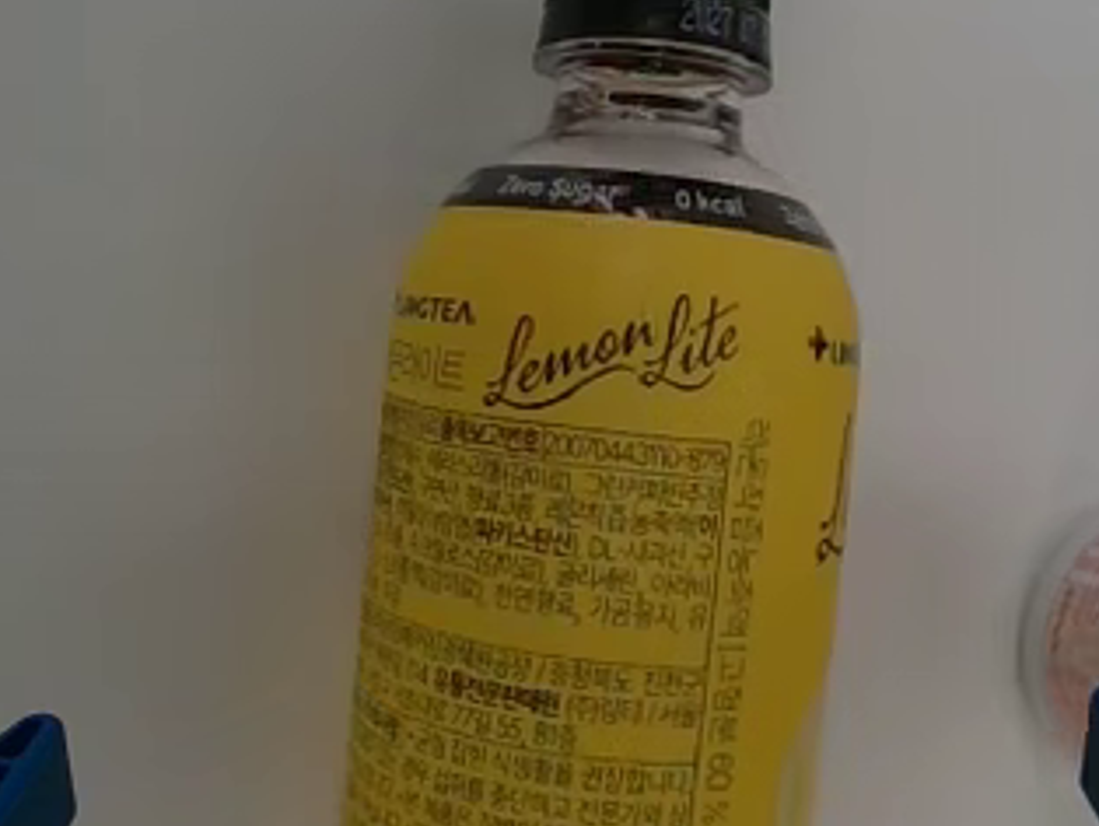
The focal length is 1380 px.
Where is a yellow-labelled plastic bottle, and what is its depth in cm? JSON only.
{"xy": [617, 435], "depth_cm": 15.8}
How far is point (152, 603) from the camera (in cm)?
20.1
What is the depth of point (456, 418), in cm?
16.5
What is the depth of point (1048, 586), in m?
0.250
